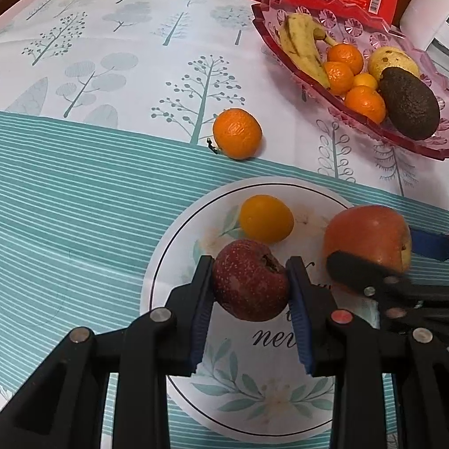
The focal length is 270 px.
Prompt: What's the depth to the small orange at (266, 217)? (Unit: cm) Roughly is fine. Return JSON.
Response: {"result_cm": 18}

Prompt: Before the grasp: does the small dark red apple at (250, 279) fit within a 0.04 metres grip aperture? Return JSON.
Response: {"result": true}

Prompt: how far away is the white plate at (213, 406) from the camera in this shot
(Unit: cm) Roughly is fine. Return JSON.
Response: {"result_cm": 14}

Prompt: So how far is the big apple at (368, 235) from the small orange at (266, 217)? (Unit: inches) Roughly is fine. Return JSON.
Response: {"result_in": 3}

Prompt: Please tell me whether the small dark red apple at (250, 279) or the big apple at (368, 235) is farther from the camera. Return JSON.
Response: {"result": "big apple"}

